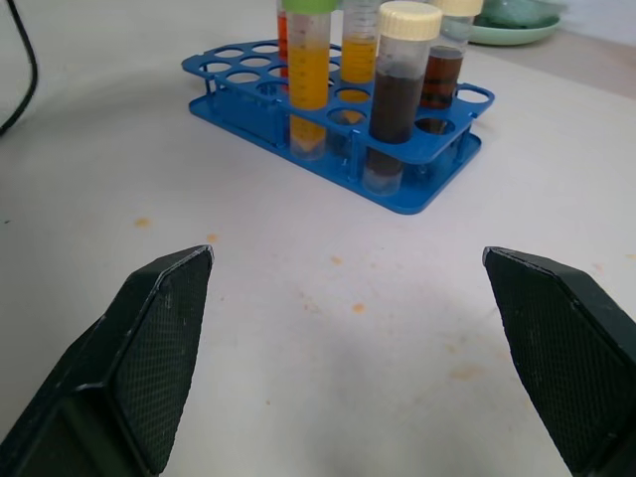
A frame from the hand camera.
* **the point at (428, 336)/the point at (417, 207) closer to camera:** The point at (428, 336).
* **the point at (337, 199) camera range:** 277 millimetres.
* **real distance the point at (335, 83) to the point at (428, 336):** 213 millimetres.
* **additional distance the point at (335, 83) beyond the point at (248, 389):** 139 millimetres.
